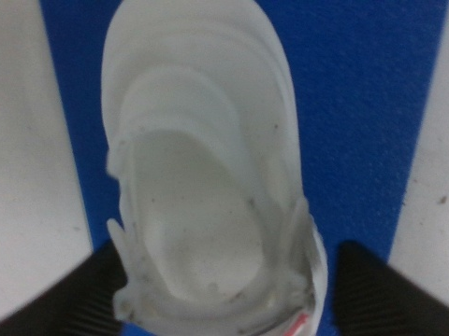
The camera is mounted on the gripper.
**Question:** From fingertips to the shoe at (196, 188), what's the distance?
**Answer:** 2.9 centimeters

